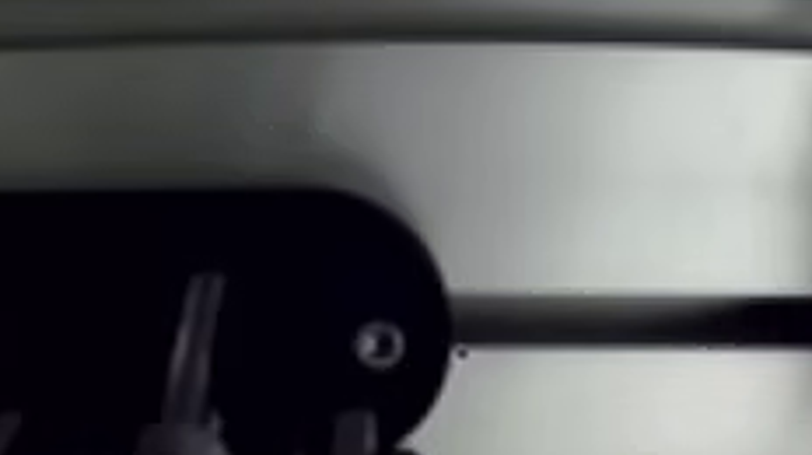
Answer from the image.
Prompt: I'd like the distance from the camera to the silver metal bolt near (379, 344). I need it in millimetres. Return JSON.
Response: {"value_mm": 206}

